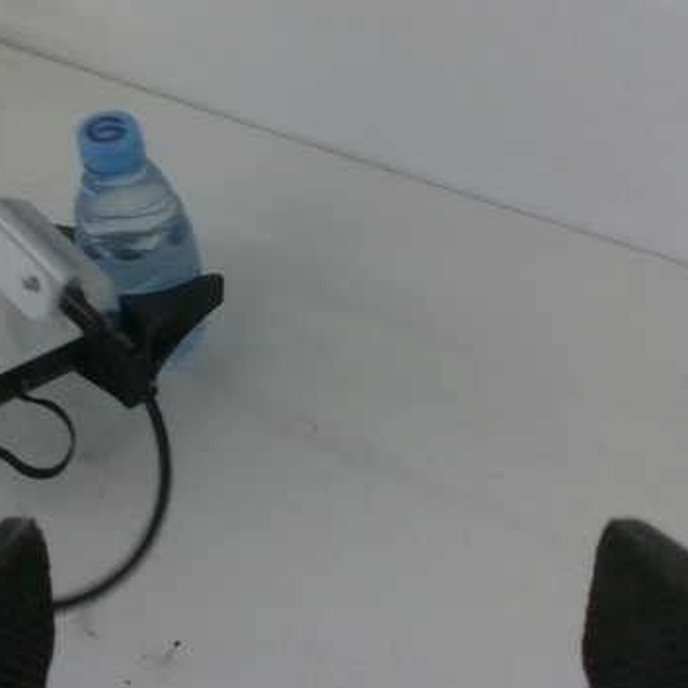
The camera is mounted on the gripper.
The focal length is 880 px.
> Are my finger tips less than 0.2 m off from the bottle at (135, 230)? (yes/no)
No.
